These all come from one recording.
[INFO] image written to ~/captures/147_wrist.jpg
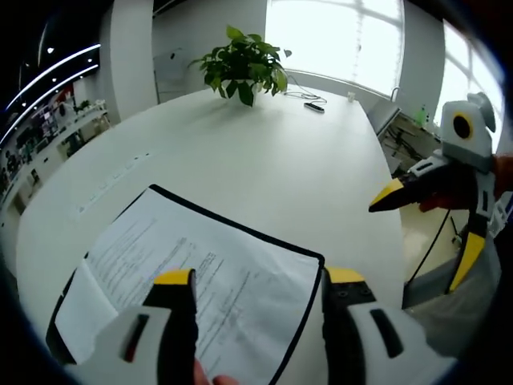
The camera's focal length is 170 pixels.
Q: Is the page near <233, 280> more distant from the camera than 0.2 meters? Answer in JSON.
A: {"result": false}
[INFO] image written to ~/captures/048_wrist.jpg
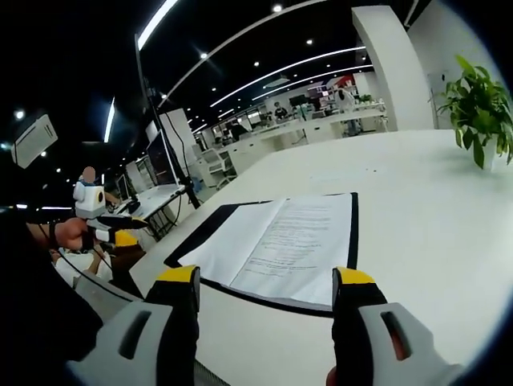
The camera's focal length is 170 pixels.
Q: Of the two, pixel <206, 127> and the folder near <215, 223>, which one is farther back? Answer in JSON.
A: {"result": "pixel <206, 127>"}
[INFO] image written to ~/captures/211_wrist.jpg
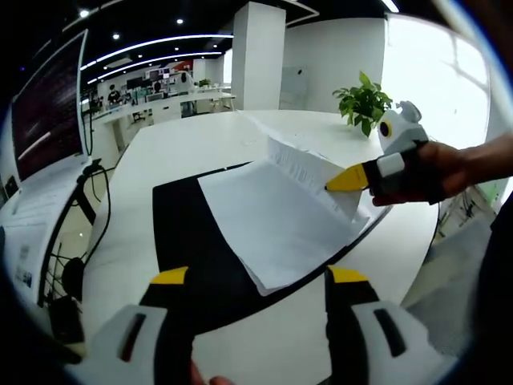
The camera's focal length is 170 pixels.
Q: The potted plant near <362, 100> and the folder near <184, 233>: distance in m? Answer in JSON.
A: {"result_m": 1.004}
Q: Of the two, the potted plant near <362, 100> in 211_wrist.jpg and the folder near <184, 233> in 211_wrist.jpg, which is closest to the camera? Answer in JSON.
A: {"result": "folder"}
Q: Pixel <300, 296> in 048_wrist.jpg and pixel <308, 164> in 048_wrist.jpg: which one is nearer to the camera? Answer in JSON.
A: {"result": "pixel <300, 296> in 048_wrist.jpg"}
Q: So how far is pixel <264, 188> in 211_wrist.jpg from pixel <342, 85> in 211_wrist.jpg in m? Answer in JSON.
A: {"result_m": 2.851}
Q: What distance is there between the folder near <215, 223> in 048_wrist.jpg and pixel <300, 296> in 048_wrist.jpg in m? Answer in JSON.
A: {"result_m": 0.393}
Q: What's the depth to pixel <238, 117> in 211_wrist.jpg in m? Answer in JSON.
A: {"result_m": 0.860}
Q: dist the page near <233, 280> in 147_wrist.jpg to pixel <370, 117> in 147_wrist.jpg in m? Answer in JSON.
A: {"result_m": 1.077}
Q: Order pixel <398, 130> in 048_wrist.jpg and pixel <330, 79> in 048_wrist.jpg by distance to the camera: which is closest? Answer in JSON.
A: {"result": "pixel <398, 130> in 048_wrist.jpg"}
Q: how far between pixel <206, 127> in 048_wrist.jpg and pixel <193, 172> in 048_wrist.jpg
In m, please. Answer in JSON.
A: {"result_m": 2.353}
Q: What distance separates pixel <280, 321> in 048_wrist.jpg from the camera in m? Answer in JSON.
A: {"result_m": 0.188}
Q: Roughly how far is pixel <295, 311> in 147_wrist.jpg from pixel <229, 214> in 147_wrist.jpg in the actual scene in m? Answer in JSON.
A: {"result_m": 0.160}
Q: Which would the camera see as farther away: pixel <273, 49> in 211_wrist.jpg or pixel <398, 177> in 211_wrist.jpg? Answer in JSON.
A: {"result": "pixel <273, 49> in 211_wrist.jpg"}
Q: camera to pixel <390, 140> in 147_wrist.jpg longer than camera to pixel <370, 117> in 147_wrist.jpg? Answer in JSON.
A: {"result": true}
